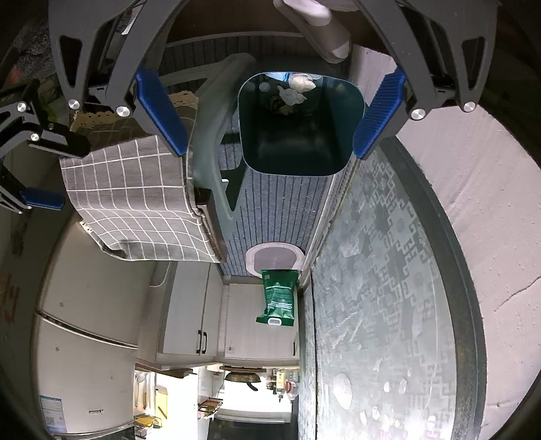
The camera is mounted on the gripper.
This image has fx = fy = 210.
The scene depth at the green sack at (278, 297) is one hundred thirty-nine centimetres.
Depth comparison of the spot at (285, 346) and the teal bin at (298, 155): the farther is the spot at (285, 346).
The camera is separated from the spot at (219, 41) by forty centimetres.
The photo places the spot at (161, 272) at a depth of sixty-seven centimetres.
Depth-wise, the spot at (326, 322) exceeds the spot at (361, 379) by forty-one centimetres.
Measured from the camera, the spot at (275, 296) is one hundred forty centimetres away.
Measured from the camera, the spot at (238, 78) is thirty-seven centimetres away.
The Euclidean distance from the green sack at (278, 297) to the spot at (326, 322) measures sixty-four centimetres.
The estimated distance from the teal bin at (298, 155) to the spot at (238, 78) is twenty-three centimetres.
